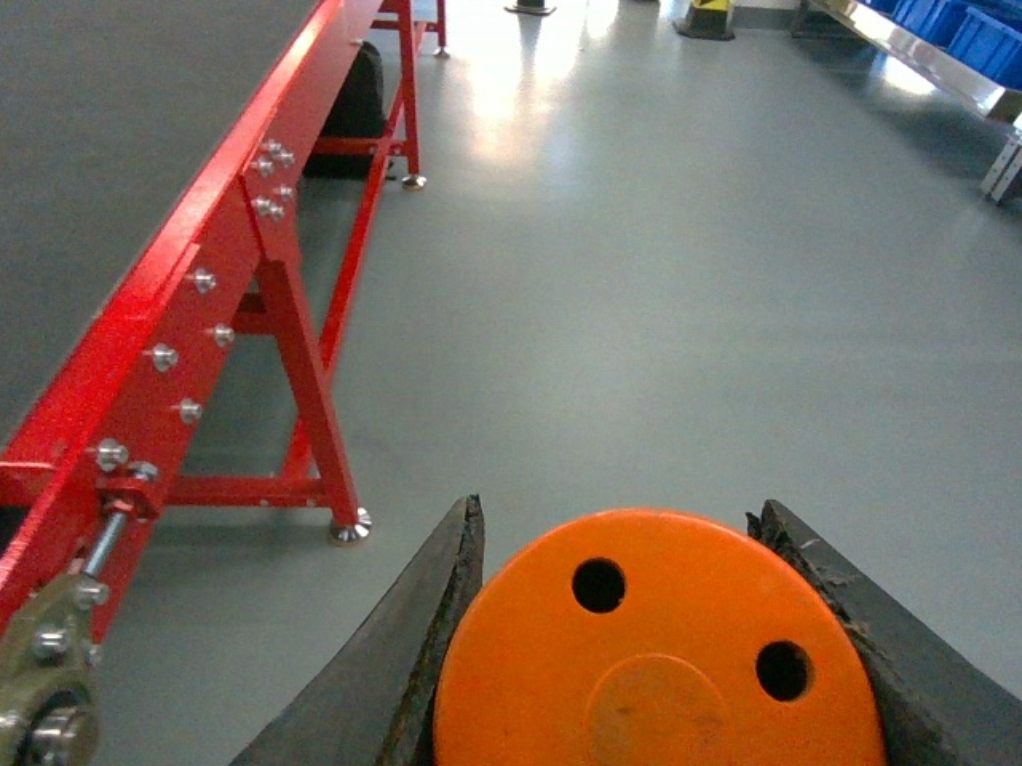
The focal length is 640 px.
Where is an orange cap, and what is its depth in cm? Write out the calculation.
Location: (658, 655)
Opposite edges: (454, 637), (848, 637)
Apparent size = 848 - 454 = 394 px
Physical size ≈ 4.2 cm
Distance = focal length * physical size / apparent size = 640 * 4.2 / 394 = 6.8 cm
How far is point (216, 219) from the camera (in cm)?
54.2
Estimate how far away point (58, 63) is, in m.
0.737
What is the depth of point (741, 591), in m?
0.068
